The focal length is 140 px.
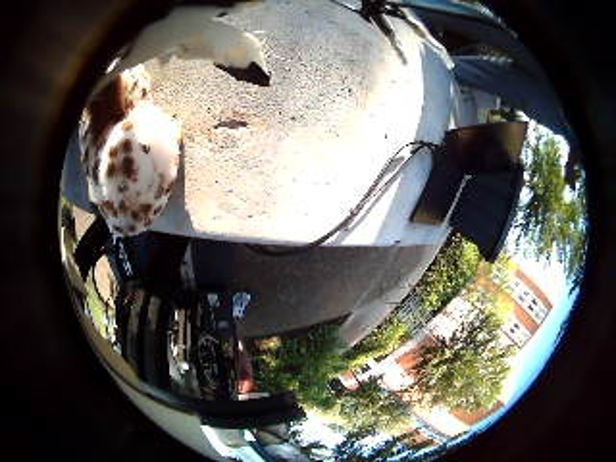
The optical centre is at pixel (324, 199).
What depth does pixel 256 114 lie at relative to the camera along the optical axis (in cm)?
10.7

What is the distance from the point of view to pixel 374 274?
4.949ft

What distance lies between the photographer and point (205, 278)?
0.333 metres

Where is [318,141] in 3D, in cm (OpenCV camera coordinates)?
(-0.3, -7.6, 14.5)

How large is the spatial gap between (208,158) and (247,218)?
73 millimetres

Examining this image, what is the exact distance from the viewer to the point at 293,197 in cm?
16.3

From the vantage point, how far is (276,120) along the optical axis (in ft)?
0.383

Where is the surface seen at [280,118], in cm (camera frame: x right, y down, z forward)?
(-3.9, -8.9, 11.8)

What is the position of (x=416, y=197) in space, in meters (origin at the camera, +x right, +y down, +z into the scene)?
(0.225, -0.036, 0.301)

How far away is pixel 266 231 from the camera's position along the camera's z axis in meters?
0.168

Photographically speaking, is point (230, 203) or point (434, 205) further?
point (434, 205)

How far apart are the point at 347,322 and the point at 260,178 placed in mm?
2556

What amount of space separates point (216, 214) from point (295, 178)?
9.3 centimetres

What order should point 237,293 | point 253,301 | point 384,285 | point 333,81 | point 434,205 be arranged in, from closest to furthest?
point 333,81 < point 434,205 < point 237,293 < point 253,301 < point 384,285

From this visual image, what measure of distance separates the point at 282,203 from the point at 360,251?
113.3 centimetres

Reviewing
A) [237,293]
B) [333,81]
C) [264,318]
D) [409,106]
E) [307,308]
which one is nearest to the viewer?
[333,81]

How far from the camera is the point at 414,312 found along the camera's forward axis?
297.1cm

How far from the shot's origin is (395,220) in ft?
0.975

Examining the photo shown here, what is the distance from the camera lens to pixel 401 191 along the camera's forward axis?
0.854 feet

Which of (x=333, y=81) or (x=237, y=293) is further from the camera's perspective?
(x=237, y=293)

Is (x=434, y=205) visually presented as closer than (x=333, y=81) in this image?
No

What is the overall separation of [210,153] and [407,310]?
15.165 ft

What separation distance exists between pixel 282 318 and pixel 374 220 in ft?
4.441
